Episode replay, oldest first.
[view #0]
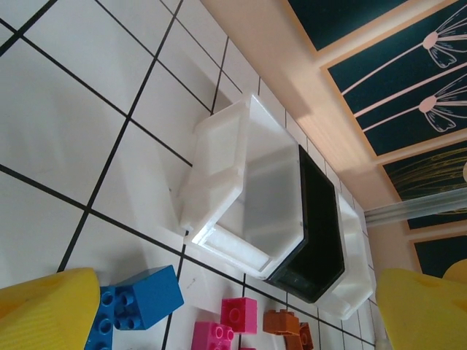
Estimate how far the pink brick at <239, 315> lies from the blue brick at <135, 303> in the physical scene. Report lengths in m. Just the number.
0.124
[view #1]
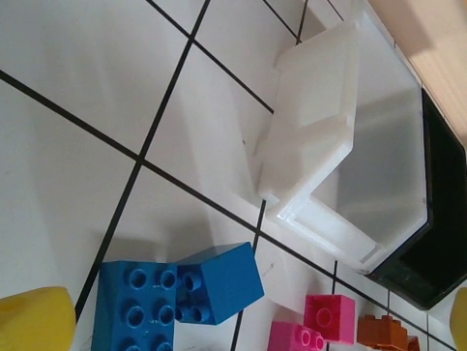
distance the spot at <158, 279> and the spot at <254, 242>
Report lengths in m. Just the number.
0.096
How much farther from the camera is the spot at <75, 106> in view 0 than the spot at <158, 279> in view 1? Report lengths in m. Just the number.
0.051
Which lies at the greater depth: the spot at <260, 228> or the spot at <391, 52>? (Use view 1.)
spot at <391, 52>
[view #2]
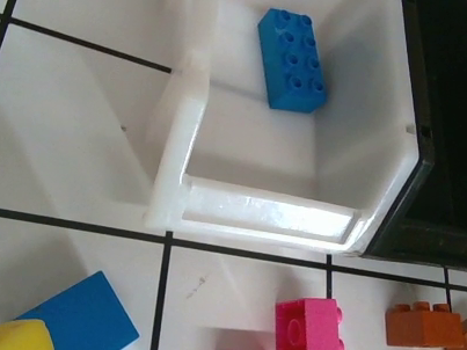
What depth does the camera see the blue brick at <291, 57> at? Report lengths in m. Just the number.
0.286
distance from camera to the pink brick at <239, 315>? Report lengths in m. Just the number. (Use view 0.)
0.280
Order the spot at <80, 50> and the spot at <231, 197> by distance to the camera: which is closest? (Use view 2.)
spot at <231, 197>
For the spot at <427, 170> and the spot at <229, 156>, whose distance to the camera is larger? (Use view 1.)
spot at <427, 170>
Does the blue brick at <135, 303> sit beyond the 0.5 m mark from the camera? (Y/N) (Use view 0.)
N.
